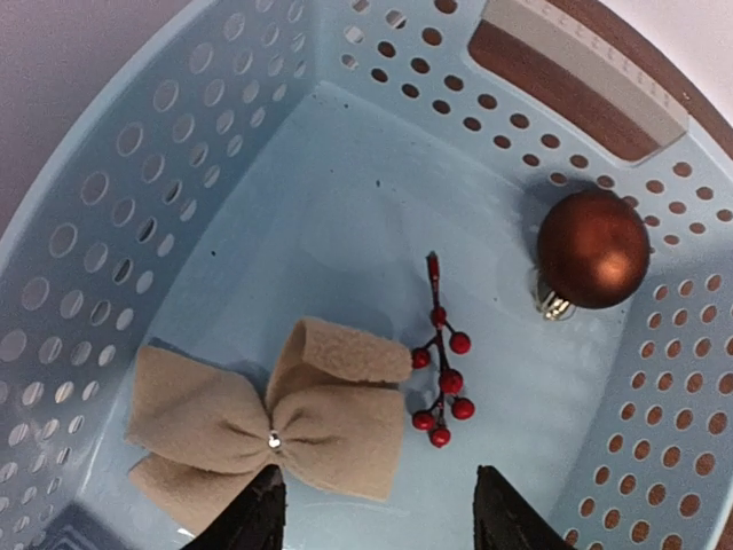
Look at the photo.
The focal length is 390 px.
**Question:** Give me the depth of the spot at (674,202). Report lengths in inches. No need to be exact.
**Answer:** 5 in.

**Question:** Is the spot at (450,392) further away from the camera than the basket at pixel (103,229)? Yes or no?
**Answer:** Yes.

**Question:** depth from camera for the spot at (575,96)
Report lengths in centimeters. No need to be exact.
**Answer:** 11 cm.

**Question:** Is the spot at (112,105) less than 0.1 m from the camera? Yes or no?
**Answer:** Yes.

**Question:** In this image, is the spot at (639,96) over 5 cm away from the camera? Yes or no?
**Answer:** Yes.

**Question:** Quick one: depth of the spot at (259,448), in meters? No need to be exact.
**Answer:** 0.12 m.

